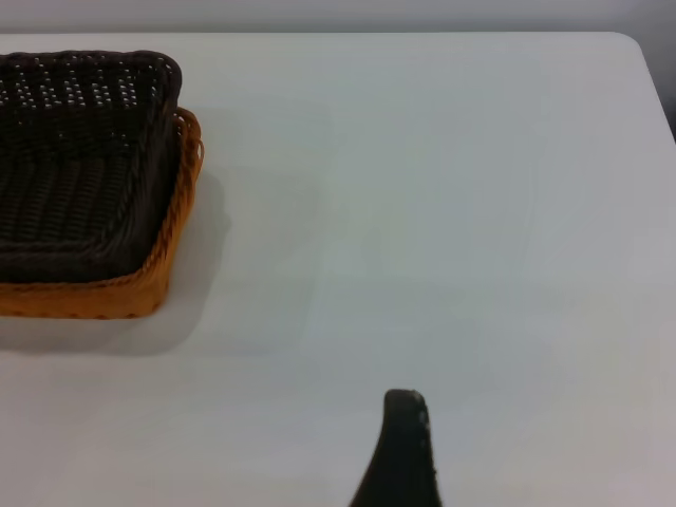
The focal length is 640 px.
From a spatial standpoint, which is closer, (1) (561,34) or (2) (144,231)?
(2) (144,231)

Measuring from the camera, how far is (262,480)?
46.5 centimetres

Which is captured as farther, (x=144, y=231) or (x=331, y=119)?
(x=331, y=119)

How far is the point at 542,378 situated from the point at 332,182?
0.849ft

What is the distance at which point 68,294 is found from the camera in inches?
19.04

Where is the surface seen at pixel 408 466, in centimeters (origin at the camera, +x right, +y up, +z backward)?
(1.1, -3.0, -9.5)

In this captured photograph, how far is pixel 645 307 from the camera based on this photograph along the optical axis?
0.532m

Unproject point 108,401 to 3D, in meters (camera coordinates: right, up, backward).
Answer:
(-0.173, -0.110, -0.499)

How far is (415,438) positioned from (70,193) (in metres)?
0.568

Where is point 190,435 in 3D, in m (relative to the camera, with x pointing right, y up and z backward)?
(-0.106, -0.132, -0.483)

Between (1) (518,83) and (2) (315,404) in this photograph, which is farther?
(1) (518,83)

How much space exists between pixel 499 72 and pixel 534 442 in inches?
15.76

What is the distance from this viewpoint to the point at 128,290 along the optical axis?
48.1 centimetres

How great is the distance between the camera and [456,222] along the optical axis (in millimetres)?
585

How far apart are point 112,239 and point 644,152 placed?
0.495 meters

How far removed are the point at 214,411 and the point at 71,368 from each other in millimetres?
123

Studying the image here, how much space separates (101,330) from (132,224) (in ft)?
0.404

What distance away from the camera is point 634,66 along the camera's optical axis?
2.276 feet

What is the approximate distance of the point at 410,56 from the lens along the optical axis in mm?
711

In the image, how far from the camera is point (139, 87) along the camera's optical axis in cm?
57.0

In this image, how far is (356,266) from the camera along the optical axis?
561 mm
